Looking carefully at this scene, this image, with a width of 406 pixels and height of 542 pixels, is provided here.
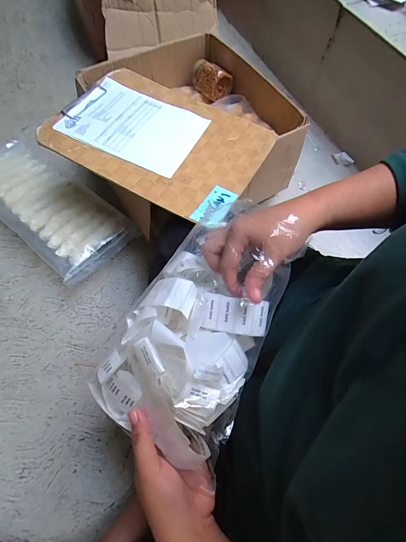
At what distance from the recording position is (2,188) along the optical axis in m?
0.600

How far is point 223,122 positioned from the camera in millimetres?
515

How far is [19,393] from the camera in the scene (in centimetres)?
50.5

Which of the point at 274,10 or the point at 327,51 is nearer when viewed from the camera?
the point at 327,51

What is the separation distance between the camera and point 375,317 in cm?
19.4

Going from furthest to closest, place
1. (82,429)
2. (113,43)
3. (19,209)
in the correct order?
(113,43) → (19,209) → (82,429)

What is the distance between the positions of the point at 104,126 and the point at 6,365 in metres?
0.437

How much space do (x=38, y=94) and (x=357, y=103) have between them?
846 mm

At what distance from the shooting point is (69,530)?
0.426 m

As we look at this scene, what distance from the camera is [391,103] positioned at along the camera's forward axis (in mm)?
665

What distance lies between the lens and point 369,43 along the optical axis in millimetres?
618

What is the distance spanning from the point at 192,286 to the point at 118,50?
0.779 m

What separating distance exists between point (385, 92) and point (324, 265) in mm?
493

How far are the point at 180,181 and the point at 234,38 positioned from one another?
825mm

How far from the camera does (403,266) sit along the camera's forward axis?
0.190 meters

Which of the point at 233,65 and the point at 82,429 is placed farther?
the point at 233,65

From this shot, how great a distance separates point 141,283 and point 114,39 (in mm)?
642

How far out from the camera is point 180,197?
439 millimetres

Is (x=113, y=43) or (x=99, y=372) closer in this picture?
(x=99, y=372)

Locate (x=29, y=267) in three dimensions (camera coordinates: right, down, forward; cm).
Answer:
(-34.8, -0.7, 60.7)

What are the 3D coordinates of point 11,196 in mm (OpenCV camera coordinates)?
(-374, -146, 592)

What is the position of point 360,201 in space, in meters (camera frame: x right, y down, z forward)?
(0.157, -0.069, 0.301)

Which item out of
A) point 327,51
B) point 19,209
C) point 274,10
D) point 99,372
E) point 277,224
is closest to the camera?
point 277,224
